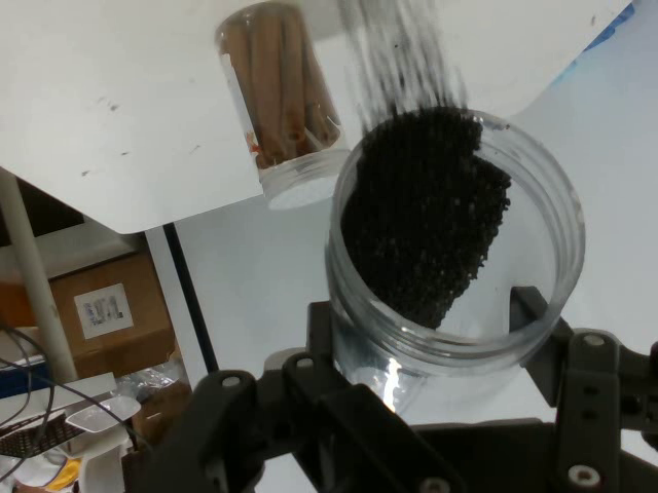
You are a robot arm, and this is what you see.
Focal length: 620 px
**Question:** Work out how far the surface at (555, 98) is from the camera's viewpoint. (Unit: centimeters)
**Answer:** Roughly 108.7 cm

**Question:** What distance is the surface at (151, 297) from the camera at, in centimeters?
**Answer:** Roughly 132.6 cm

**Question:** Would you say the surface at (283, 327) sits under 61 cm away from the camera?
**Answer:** No

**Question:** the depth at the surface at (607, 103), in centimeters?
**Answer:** Roughly 107.4 cm

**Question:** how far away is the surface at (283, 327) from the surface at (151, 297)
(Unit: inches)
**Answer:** Roughly 13.3 in

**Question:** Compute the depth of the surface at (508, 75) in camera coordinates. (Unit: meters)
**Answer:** Roughly 0.702 m

